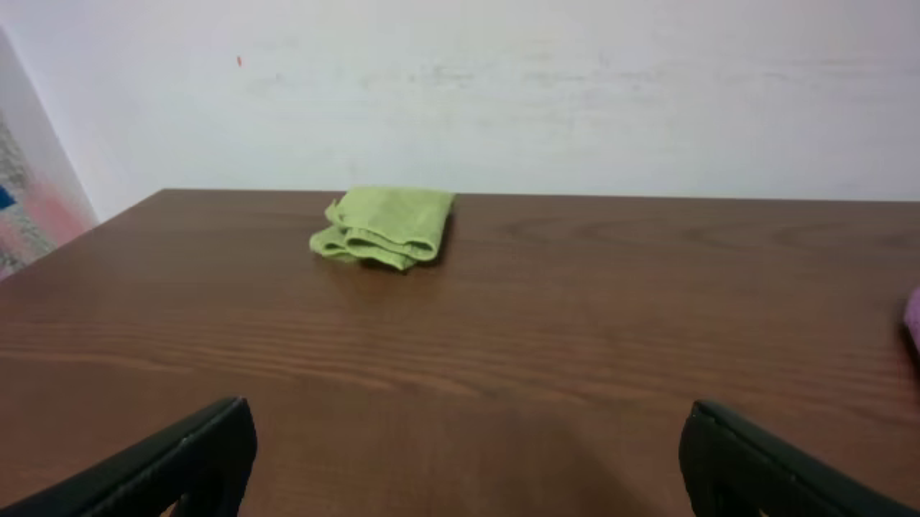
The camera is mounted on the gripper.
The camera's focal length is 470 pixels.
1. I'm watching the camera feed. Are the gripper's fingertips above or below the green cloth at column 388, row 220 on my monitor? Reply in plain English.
The gripper's fingertips appear below the green cloth at column 388, row 220 in the image.
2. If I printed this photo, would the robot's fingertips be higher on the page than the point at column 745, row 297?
No.
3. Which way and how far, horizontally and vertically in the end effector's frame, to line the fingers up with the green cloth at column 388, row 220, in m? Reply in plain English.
Move the gripper 0.077 metres left and 0.104 metres down.
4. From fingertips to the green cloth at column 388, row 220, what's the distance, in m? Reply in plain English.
Looks like 0.401 metres.
